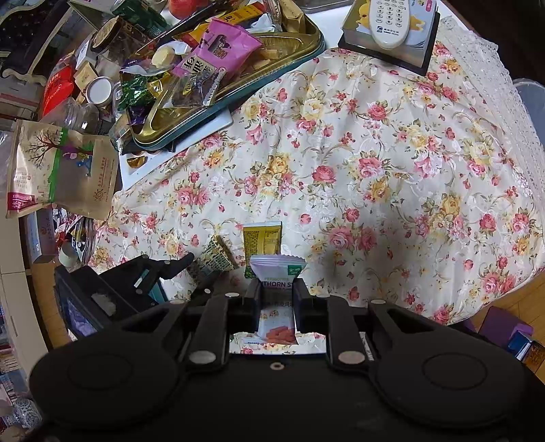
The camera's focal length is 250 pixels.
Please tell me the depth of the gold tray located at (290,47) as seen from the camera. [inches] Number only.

10.6

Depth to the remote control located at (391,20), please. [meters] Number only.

0.200

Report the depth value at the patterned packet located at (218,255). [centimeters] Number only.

32.5

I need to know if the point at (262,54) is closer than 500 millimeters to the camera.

Yes

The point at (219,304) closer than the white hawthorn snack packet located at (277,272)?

Yes

